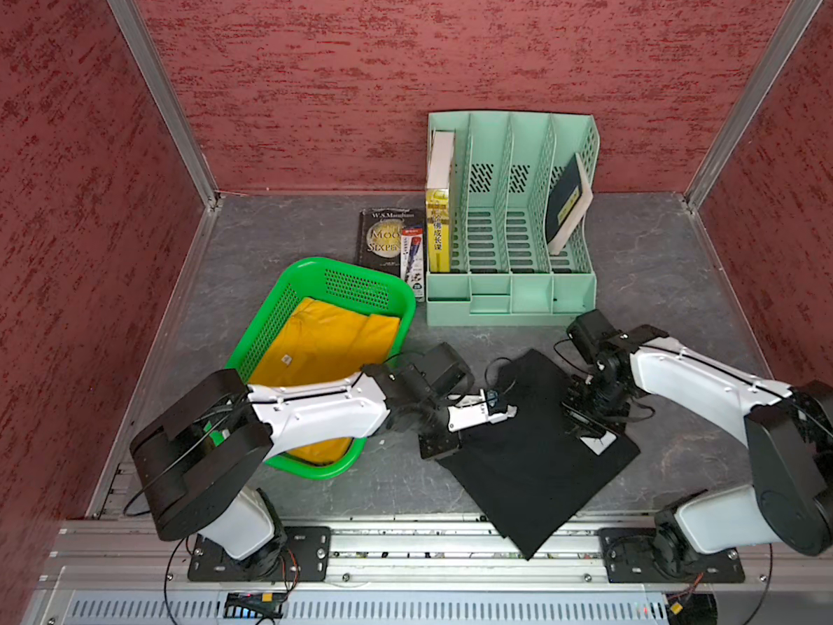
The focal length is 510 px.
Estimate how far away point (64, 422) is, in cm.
79.0
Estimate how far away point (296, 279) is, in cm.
97.2
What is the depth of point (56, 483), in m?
0.760
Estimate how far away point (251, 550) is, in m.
0.626
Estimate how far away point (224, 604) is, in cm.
72.1
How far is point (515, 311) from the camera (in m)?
0.991
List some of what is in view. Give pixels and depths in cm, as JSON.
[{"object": "pencil box", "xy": [412, 241], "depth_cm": 109.4}, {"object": "yellow book", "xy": [438, 187], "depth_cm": 86.7}, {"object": "dark green notebook", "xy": [570, 195], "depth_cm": 102.8}, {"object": "aluminium rail frame", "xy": [444, 591], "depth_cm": 74.5}, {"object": "black moon book", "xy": [380, 228], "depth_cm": 113.9}]
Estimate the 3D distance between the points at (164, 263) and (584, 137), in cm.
91.7
